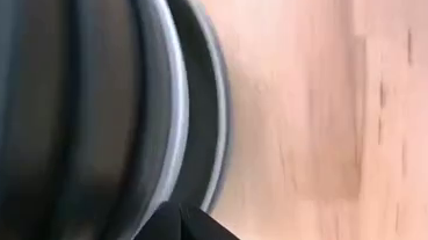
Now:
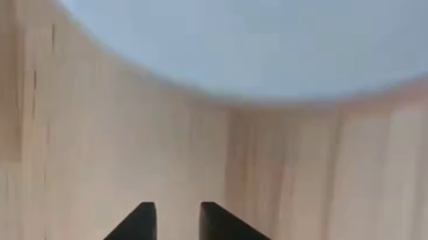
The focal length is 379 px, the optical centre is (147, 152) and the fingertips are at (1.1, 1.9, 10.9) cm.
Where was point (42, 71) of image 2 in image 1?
[392, 86]
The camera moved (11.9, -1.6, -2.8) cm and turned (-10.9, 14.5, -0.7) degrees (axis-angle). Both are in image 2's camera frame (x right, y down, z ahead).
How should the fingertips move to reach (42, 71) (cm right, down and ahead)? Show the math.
Match in image 1: (392, 86)
Lens distortion: small
Corrected for the turn = (392, 86) rotated by (10.9, -14.5, 0.7) degrees = (282, 23)
Disparity in x = 282 - 42 = 240 px
Pixels from centre = 282 - 147 = 135 px
Depth = (focal length · move right - pixels from centre · move ahead) / disparity = (379 · 11.9 - 135 · (-2.8)) / 240 = (4510.1 - (-378)) / 240 = 4888.1 / 240 = 20.4 cm
Right of the camera = (x - centre x) · depth / focal length = (42 - 147) · 20.4 / 379 = -5.7 cm
Down from the camera = (y - centre y) · depth / focal length = (71 - 152) · 20.4 / 379 = -4.4 cm
From the fingertips = (right, down, depth) - fingertips = (-5.7, -4.4, 20.4) - (1.1, 1.9, 10.9) = (-6.8, -6.3, 9.5) cm
Between the fingers? no
